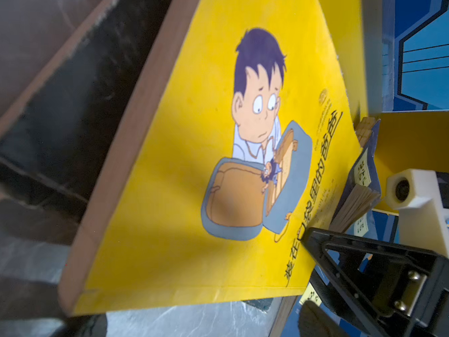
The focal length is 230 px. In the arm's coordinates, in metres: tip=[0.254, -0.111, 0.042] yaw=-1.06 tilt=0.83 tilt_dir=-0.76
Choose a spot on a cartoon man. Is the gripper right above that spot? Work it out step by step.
Cartoon man: pixel (260, 68)
Spot straight below the gripper: (194, 310)
Error right in the image ≈ 0.034 m
Error up in the image ≈ 0.095 m
Image right, in the arm's axes = (cos(yaw), sin(yaw)) = (cos(-1.06), sin(-1.06)) = (0.489, -0.872)
Image up, in the arm's axes = (-sin(yaw), cos(yaw)) = (0.872, 0.489)
Move = error right × image right + error up × image up = 0.034 × (0.489, -0.872) + 0.095 × (0.872, 0.489) = (0.099, 0.017) m
Goal = tip + move = (0.254, -0.111) + (0.099, 0.017) = (0.353, -0.094) m
Length of the move = √(0.099² + 0.017²) = 0.100 m
Lined up (within 0.02 m)? 0.100 ≥ 0.02, so no
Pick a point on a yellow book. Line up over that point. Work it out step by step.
Yellow book: pixel (233, 154)
Spot straight below the gripper: (194, 310)
Error right in the image ≈ 0.020 m
Error up in the image ≈ 0.062 m
Image right, in the arm's axes = (cos(yaw), sin(yaw)) = (cos(-1.06), sin(-1.06)) = (0.489, -0.872)
Image up, in the arm's axes = (-sin(yaw), cos(yaw)) = (0.872, 0.489)
Move = error right × image right + error up × image up = 0.020 × (0.489, -0.872) + 0.062 × (0.872, 0.489) = (0.064, 0.013) m
Goal = tip + move = (0.254, -0.111) + (0.064, 0.013) = (0.318, -0.098) m
Length of the move = √(0.064² + 0.013²) = 0.065 m
Already lined up (within 0.02 m)? 0.065 ≥ 0.02, so no
